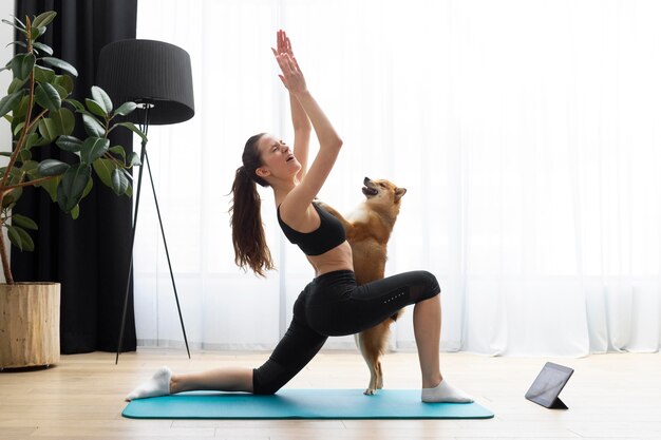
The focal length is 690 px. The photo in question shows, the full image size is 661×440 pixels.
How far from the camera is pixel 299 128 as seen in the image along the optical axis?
2.60 meters

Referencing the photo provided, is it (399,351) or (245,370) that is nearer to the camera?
(245,370)

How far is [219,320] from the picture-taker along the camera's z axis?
387 centimetres

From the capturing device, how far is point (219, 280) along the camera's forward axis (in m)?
3.90

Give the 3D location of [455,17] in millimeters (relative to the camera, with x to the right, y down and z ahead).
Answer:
(738, -1196, 4066)

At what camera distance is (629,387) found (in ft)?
9.37

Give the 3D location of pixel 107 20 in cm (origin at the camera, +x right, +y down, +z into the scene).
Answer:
(-124, -111, 384)

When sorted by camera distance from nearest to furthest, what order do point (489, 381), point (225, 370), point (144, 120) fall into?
point (225, 370) < point (489, 381) < point (144, 120)

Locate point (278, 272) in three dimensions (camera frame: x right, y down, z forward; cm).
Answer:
(-30, 30, 392)

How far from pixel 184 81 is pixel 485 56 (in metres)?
1.77

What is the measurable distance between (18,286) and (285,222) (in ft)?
5.27

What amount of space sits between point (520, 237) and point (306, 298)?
196cm

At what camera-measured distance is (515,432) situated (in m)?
2.02

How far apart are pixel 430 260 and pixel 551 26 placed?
1.56 metres

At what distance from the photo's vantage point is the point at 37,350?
3146 millimetres

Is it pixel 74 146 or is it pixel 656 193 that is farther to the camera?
pixel 656 193

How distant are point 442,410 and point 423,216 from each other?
1.86m

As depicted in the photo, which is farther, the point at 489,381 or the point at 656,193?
the point at 656,193

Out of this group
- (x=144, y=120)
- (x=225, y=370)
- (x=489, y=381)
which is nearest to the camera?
(x=225, y=370)

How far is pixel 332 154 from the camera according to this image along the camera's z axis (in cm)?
212

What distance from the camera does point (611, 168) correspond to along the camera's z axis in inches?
161

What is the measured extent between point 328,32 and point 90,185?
1.67 m

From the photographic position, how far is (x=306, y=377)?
3002mm
